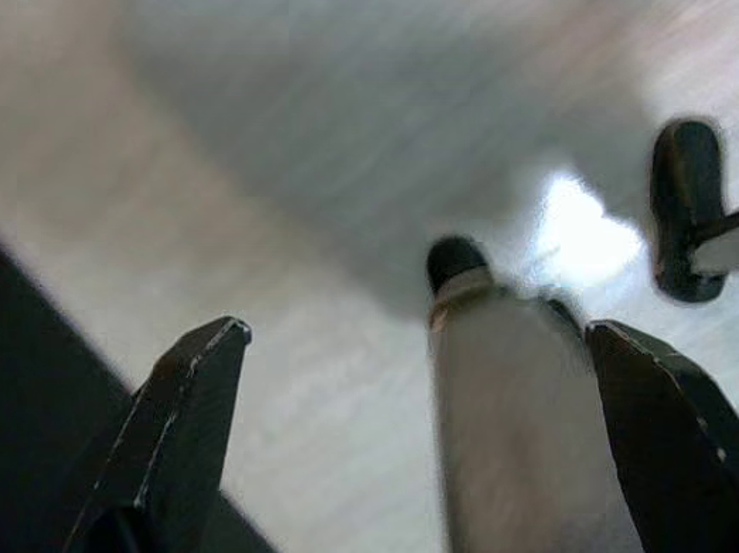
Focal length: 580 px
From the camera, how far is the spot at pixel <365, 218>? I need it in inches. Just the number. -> 23.5
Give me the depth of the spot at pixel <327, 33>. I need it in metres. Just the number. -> 0.559
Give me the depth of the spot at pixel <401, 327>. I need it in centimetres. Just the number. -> 61.6
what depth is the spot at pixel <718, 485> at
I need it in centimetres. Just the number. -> 7.1
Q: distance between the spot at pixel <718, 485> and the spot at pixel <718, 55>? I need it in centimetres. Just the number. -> 59.2
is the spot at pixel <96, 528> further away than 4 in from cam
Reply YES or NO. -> NO
